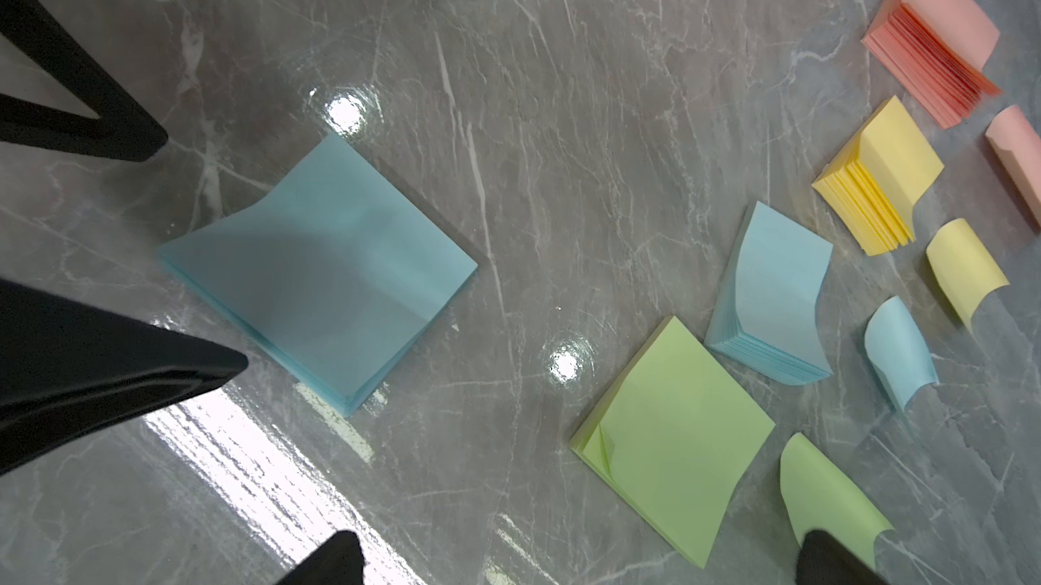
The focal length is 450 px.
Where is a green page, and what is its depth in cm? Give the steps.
Location: (828, 503)
Edge pixels: (797, 539), (853, 482)
Size in the image = √((853 − 797)² + (539 − 482)²) = 80 px
Actual size ≈ 4.2 cm
Depth = focal length × actual size / size in the image = 450 × 4.2 / 80 = 23.6 cm
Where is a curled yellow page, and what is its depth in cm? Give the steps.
Location: (966, 270)
Edge pixels: (938, 230), (983, 298)
Size in the image = √((983 − 938)² + (298 − 230)²) = 82 px
Actual size ≈ 5.1 cm
Depth = focal length × actual size / size in the image = 450 × 5.1 / 82 = 28.0 cm
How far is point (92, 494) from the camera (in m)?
0.165
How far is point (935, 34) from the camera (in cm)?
25.1
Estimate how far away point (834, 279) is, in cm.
25.4
